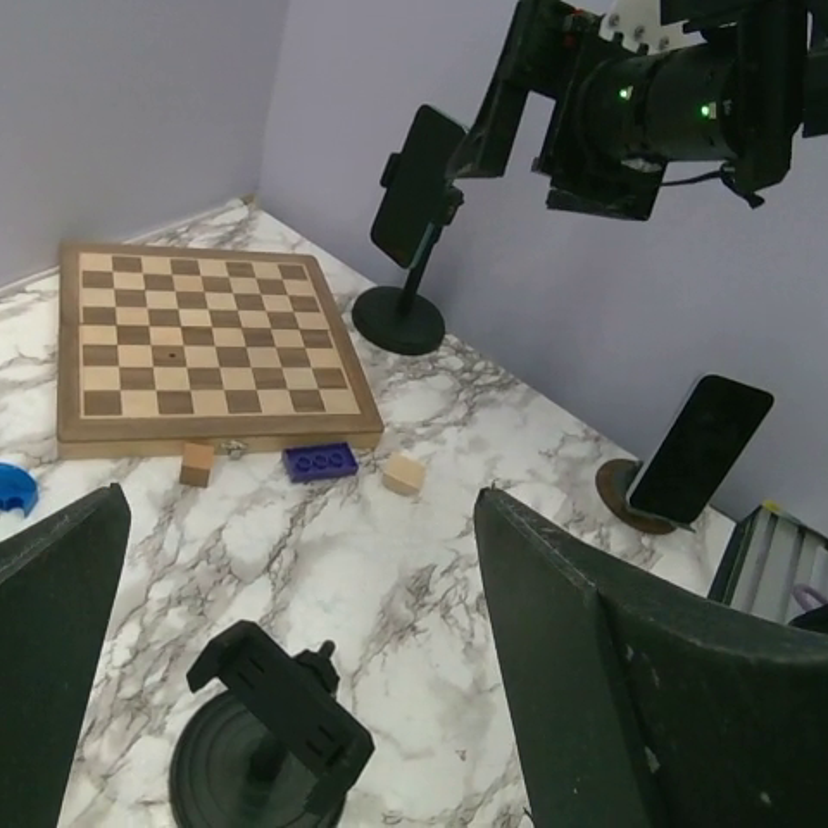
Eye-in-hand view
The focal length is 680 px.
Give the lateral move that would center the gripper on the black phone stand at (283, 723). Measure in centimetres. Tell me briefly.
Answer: Best guess: 1.1cm left.
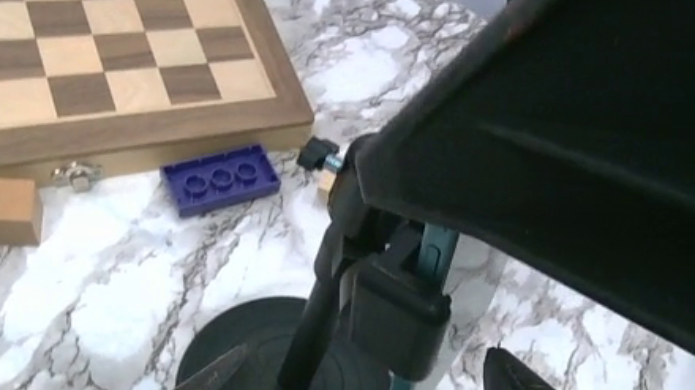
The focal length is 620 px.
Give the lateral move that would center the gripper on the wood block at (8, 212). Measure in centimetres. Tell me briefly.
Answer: Best guess: 18.7cm left.
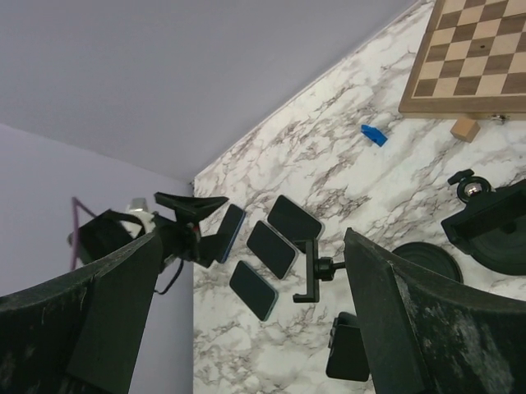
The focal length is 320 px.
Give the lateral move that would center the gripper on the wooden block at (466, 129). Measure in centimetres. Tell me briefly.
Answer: Best guess: 29.1cm right.
